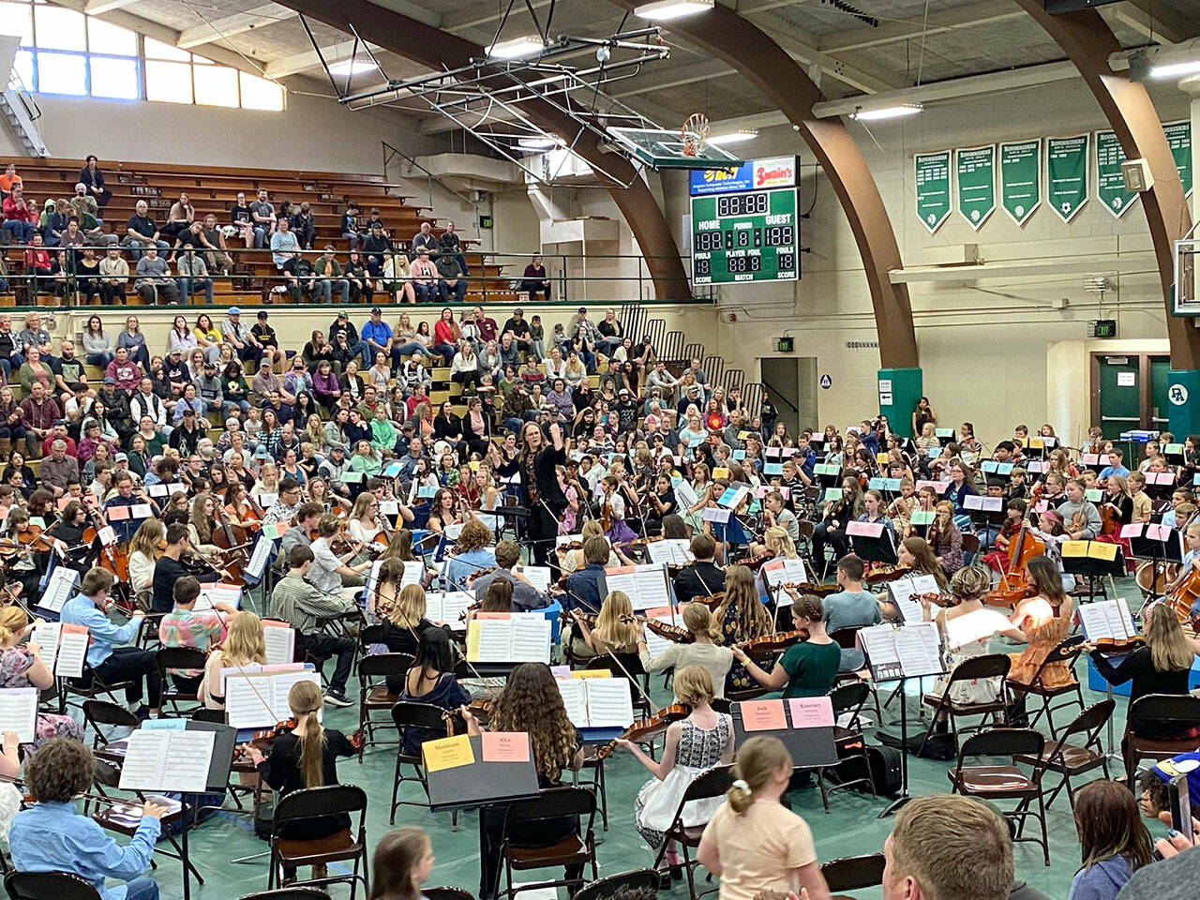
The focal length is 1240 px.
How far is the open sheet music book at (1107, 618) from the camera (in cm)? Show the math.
Edges: (1081, 626), (1132, 617)
Physical size ≈ 33.3 cm
Apparent size = √((1132 − 1081)² + (626 − 617)²) = 52 px
Distance from the camera = focal length × physical size ÷ apparent size = 1240 × 33.3 ÷ 52 = 794.1 cm
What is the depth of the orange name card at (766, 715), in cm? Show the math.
Edges: (741, 715), (786, 715)
Physical size ≈ 22.7 cm
Apparent size = 786 − 741 = 45 px
Distance from the camera = focal length × physical size ÷ apparent size = 1240 × 22.7 ÷ 45 = 625.5 cm
